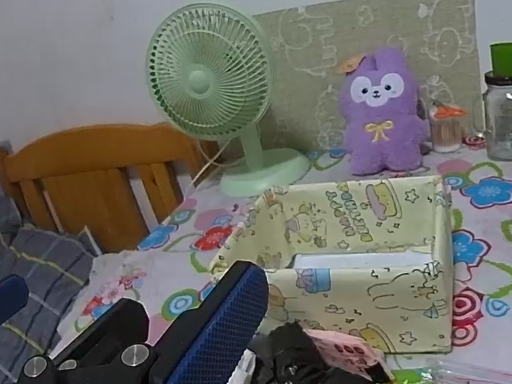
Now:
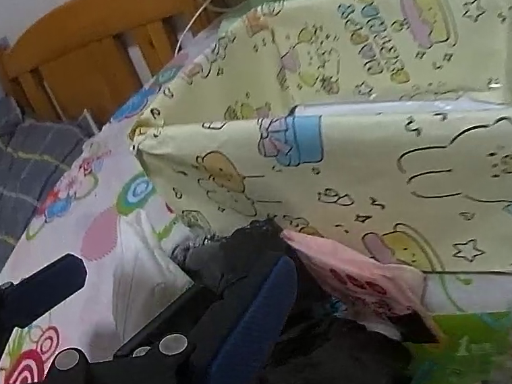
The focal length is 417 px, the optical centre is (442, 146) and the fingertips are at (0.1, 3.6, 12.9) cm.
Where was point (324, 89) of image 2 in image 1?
[316, 244]
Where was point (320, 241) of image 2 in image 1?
[325, 332]
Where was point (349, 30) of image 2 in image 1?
[333, 208]
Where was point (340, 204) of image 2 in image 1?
[337, 313]
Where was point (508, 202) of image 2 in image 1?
[424, 310]
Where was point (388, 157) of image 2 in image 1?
[362, 289]
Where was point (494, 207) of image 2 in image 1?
[417, 313]
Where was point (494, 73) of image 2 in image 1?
[426, 234]
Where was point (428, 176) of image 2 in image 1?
[382, 298]
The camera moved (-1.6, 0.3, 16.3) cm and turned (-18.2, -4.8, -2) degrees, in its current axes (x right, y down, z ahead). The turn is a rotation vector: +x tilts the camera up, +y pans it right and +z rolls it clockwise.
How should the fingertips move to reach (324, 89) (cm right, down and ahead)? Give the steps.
In image 1: (316, 244)
Lens distortion: too large to triangulate
Estimated depth ≈ 30.5 cm
Right of the camera ≈ -9.0 cm
Down from the camera ≈ -4.3 cm
Offset = (right, down, depth) - fingertips = (-9.0, -4.3, 30.5) - (0.1, 3.6, 12.9) = (-9.1, -7.9, 17.6) cm
Between the fingers? no
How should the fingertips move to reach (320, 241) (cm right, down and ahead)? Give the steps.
In image 1: (325, 332)
Lens distortion: too large to triangulate
Estimated depth ≈ 16.4 cm
Right of the camera ≈ -5.1 cm
Down from the camera ≈ 3.9 cm
Offset = (right, down, depth) - fingertips = (-5.1, 3.9, 16.4) - (0.1, 3.6, 12.9) = (-5.2, 0.3, 3.5) cm
Between the fingers? no
